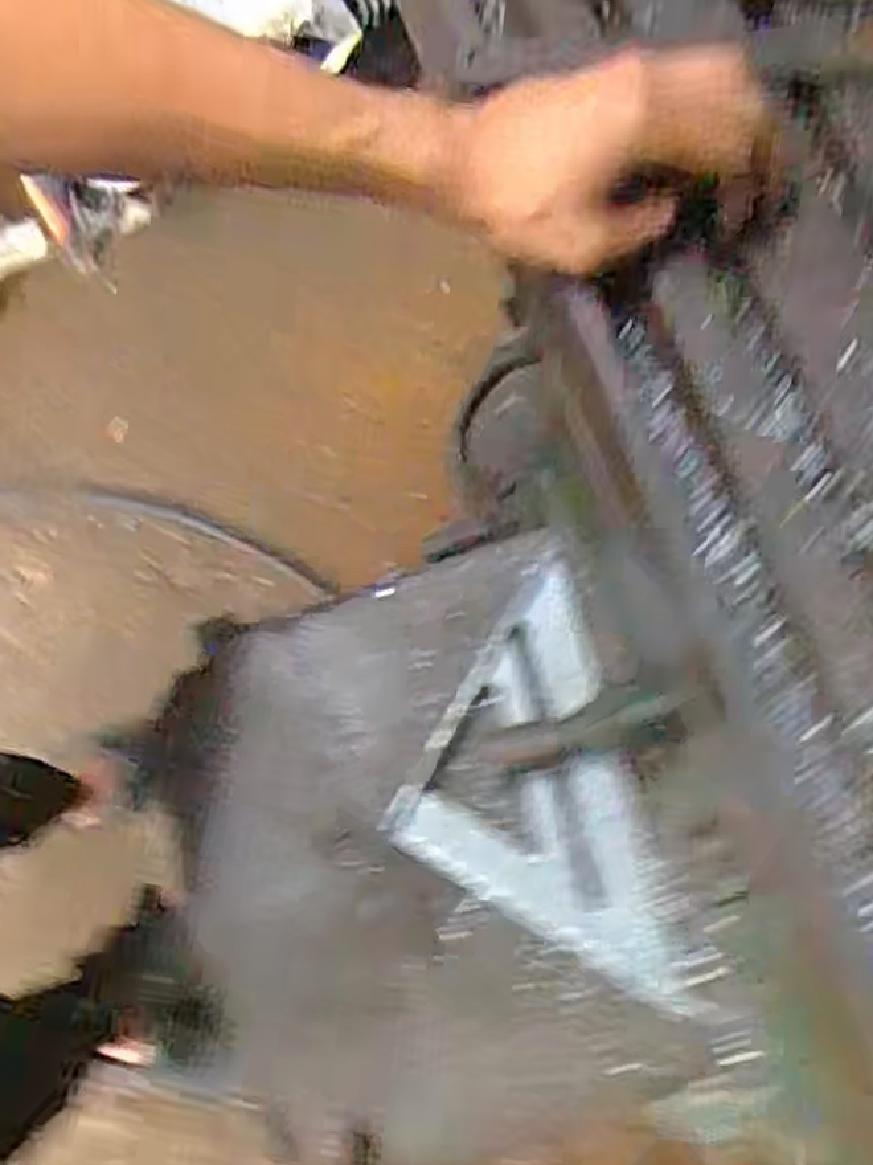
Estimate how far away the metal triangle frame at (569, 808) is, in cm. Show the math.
Endpoints: (508, 538), (679, 1018)
Physical span ≈ 27.0 cm
Apparent span = √((679 − 508)² + (1018 − 538)²) = 510 px
Focal length ≈ 1010 px
Distance from the camera = focal length × physical span ÷ apparent span = 1010 × 27.0 ÷ 510 = 53.5 cm
